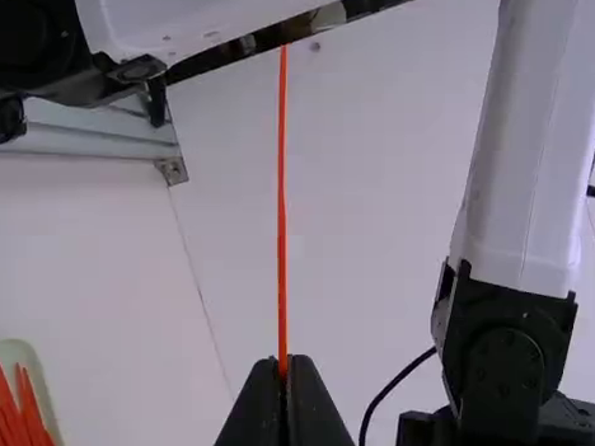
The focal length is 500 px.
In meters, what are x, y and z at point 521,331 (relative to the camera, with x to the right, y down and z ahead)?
(0.109, 0.052, 0.246)

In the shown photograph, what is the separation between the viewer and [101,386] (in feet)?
1.675

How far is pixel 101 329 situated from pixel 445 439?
391 mm

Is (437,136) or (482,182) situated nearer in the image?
(482,182)

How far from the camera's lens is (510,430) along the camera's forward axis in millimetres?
252

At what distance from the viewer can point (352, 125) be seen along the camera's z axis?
75.4cm

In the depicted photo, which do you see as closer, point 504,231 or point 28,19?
point 504,231

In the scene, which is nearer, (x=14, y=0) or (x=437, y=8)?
(x=14, y=0)

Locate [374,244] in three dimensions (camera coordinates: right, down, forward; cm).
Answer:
(11.7, 3.2, 76.6)

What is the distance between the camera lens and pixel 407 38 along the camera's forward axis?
72.8cm

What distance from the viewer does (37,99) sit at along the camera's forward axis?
18.59 inches

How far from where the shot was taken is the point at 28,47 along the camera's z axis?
275mm

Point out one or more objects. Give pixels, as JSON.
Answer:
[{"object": "cable tie", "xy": [282, 211]}]

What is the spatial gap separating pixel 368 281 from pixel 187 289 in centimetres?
27.9

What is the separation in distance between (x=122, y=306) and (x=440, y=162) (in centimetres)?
48.3

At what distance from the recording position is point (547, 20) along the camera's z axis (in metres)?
0.238

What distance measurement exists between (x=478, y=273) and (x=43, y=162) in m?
0.451

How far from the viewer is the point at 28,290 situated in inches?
17.52
